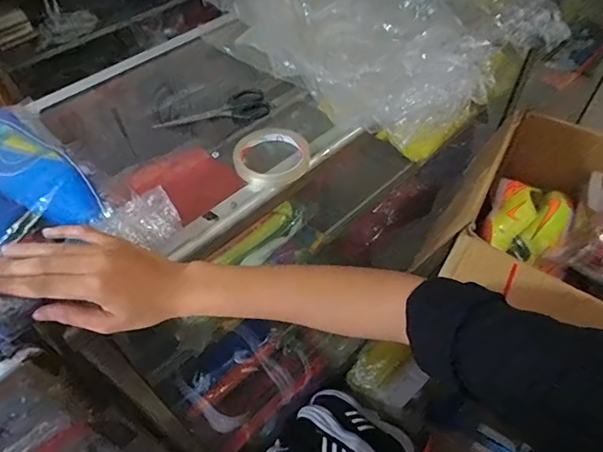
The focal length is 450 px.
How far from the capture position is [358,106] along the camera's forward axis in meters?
0.588

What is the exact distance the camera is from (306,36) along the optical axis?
0.665 meters

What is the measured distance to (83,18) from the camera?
5.685 feet

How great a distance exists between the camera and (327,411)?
3.681ft

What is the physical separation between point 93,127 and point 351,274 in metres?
2.300

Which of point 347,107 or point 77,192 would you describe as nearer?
point 77,192

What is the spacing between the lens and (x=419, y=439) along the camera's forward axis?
3.984 ft

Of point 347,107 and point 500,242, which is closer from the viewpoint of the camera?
point 347,107

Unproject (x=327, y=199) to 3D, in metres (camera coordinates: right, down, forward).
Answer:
(0.052, -0.051, 0.880)

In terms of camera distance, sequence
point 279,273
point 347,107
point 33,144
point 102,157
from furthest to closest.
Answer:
point 102,157, point 347,107, point 33,144, point 279,273

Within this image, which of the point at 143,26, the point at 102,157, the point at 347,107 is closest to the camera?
the point at 347,107

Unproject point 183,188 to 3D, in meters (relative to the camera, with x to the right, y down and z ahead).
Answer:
(-0.197, -0.063, 0.760)

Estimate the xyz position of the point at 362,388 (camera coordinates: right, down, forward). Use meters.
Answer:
(0.171, 0.458, 1.259)

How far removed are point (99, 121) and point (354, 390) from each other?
6.202 ft

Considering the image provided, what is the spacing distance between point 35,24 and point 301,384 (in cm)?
155.6

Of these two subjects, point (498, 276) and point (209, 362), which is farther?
point (209, 362)

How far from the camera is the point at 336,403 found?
45.05 inches

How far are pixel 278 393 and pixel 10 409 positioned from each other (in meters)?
0.812

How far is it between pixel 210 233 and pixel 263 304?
13.0cm

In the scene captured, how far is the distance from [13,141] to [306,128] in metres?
0.337

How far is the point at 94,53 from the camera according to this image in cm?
179.9

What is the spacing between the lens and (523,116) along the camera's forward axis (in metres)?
0.941

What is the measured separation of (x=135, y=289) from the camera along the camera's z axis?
14.81 inches
